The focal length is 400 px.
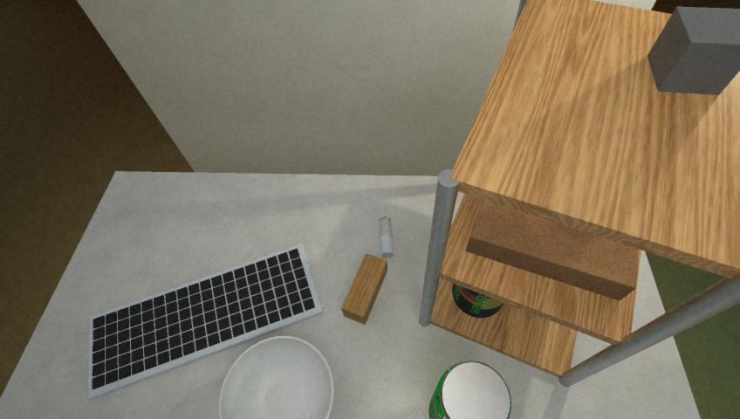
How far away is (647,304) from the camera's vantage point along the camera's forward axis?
2.045 ft

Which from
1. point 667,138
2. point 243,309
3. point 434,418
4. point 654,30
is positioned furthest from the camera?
point 243,309

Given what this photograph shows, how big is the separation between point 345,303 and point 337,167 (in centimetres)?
56.2

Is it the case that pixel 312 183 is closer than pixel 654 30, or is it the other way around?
pixel 654 30

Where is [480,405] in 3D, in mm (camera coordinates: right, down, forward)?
(116, 206, 426)

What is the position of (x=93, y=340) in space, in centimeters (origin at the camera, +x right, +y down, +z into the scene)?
(-43.0, 20.3, 63.0)

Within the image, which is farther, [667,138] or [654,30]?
[654,30]

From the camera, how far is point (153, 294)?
2.193 feet

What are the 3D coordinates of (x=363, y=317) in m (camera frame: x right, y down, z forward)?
(-0.010, 0.160, 0.601)

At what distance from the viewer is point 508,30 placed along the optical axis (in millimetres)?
738

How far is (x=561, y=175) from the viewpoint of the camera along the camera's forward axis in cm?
31.5

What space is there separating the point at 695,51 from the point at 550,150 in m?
0.14

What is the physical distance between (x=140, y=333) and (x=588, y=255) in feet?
2.09

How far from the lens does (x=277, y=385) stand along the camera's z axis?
588mm

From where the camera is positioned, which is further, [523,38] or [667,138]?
[523,38]

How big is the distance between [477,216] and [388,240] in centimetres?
24.7

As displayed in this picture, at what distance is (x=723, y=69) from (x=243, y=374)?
2.073ft

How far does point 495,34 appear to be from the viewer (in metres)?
0.75

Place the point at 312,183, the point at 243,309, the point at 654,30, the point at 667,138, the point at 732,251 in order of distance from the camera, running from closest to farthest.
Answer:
the point at 732,251 < the point at 667,138 < the point at 654,30 < the point at 243,309 < the point at 312,183

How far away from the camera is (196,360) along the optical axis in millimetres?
614

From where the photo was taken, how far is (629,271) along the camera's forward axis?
417 millimetres

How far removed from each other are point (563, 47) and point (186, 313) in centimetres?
63.0

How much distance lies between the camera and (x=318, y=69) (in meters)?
0.84
